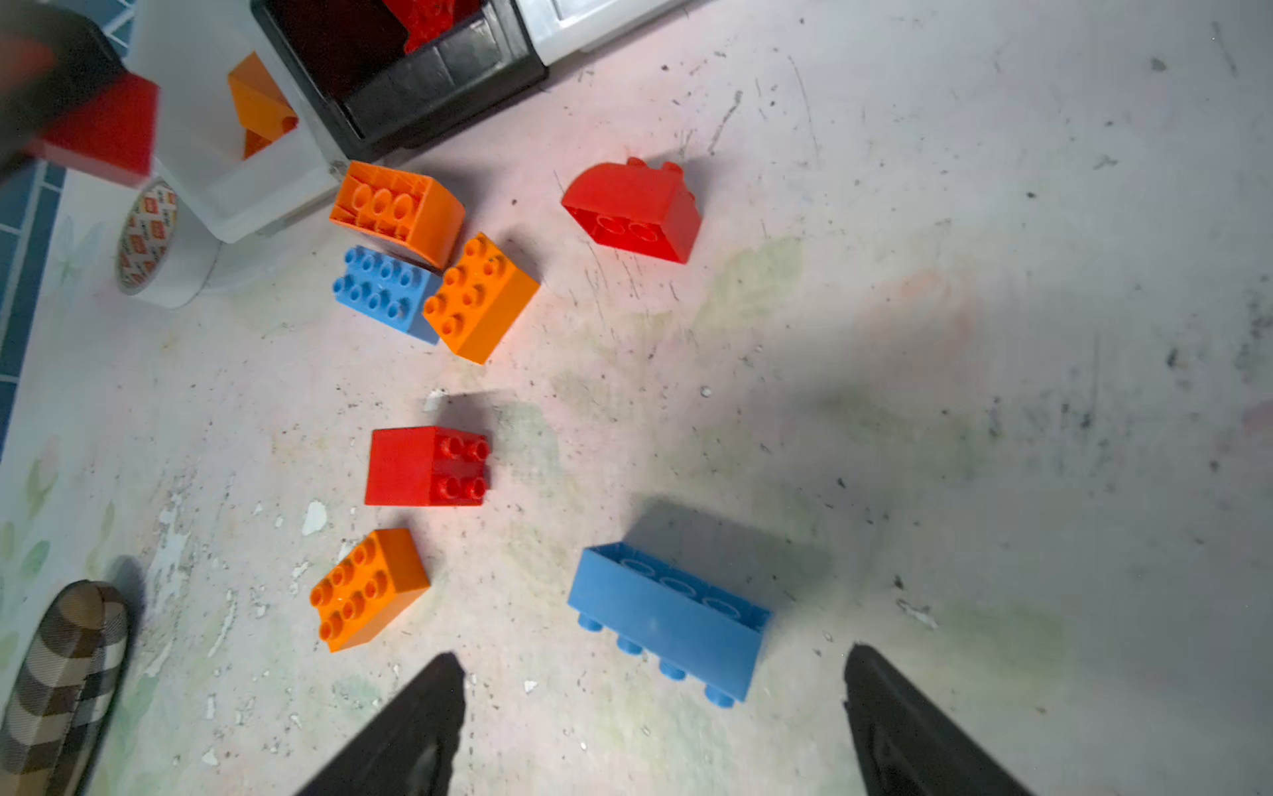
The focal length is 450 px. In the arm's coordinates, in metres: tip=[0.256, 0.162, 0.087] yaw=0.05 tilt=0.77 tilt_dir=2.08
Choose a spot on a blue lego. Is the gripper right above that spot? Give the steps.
Blue lego: at (669, 615)
Where the gripper would land: (704, 622)
Gap right in the picture ≈ -0.012 m
Gap up in the picture ≈ 0.001 m
Picture right, in the arm's axes = (cos(yaw), sin(yaw)) = (cos(0.05), sin(0.05)) = (0.999, 0.050)
Picture up, in the arm's axes = (-sin(yaw), cos(yaw)) = (-0.050, 0.999)
Move = gap right × picture right + gap up × picture up = -0.012 × (0.999, 0.050) + 0.001 × (-0.050, 0.999) = (-0.012, 0.000) m
Goal = tip + move = (0.256, 0.162) + (-0.012, 0.000) = (0.244, 0.162) m
Length of the move = √((-0.012)² + 0.000²) = 0.012 m
Lined up (within 0.02 m)? 0.012 < 0.02, so yes
